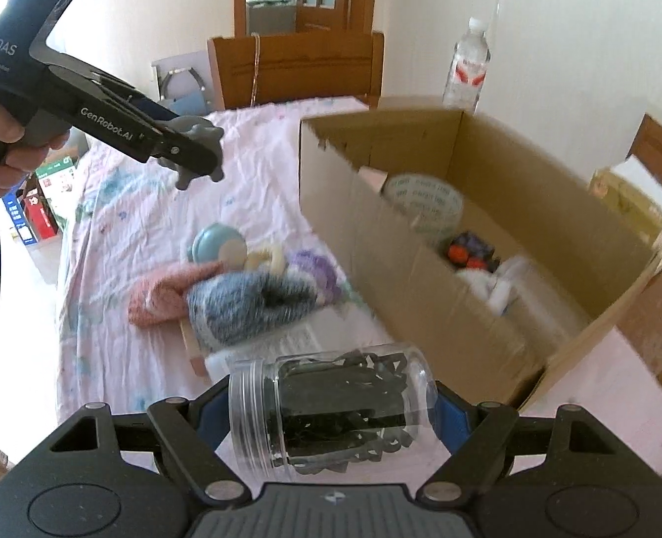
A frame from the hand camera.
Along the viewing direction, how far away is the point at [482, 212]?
0.422 m
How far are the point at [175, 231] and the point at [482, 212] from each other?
0.355 m
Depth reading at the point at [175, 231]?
0.363 m
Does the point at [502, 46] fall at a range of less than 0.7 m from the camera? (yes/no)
no
